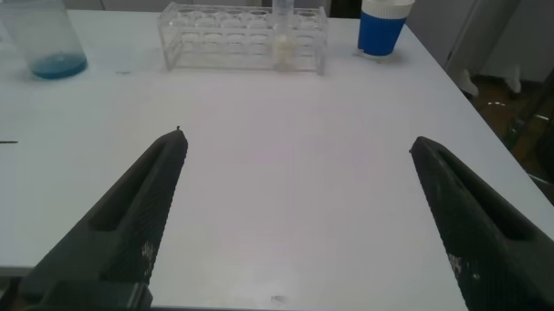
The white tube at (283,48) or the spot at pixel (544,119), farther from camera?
The spot at pixel (544,119).
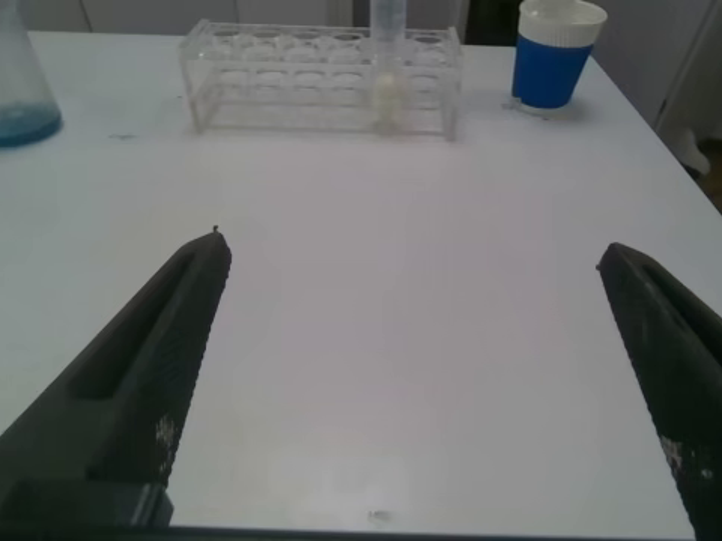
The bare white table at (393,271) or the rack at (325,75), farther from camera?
The rack.
